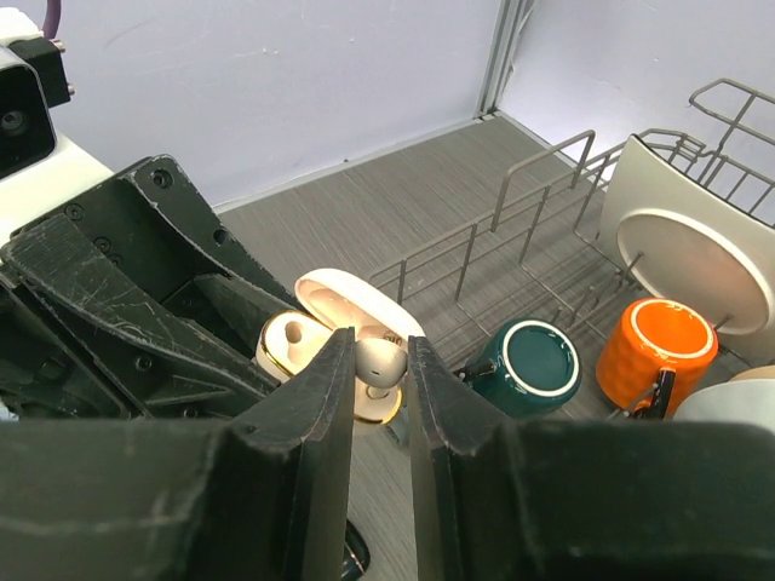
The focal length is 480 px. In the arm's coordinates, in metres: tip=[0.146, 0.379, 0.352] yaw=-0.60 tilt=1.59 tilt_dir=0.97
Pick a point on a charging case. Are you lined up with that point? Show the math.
Charging case: pixel (337, 299)
Spot straight below the gripper: (364, 564)
Error right in the image ≈ -0.015 m
Error up in the image ≈ 0.019 m
Image right, in the arm's axes = (cos(yaw), sin(yaw)) = (cos(-0.60), sin(-0.60)) = (0.825, -0.565)
Image up, in the arm's axes = (-sin(yaw), cos(yaw)) = (0.565, 0.825)
Move = error right * image right + error up * image up = -0.015 * (0.825, -0.565) + 0.019 * (0.565, 0.825) = (-0.002, 0.024) m
Target = tip + move = (0.146, 0.379) + (-0.002, 0.024) = (0.144, 0.403) m
Distance to move = sqrt((-0.002)^2 + 0.024^2) = 0.024 m
Lined up (within 0.02 m)? 0.024 >= 0.02, so no
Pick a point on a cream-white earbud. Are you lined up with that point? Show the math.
Cream-white earbud: pixel (380, 360)
Spot straight below the gripper: (364, 564)
Error right in the image ≈ 0.000 m
Error up in the image ≈ -0.010 m, after correcting for the viewing angle (in raw pixels, the point is above the landing spot)
Image right, in the arm's axes = (cos(yaw), sin(yaw)) = (cos(-0.60), sin(-0.60)) = (0.825, -0.565)
Image up, in the arm's axes = (-sin(yaw), cos(yaw)) = (0.565, 0.825)
Move = error right * image right + error up * image up = 0.000 * (0.825, -0.565) + (-0.010) * (0.565, 0.825) = (-0.006, -0.008) m
Target = tip + move = (0.146, 0.379) + (-0.006, -0.008) = (0.140, 0.371) m
Distance to move = sqrt((-0.006)^2 + (-0.008)^2) = 0.010 m
Lined up (within 0.02 m)? 0.010 < 0.02, so yes
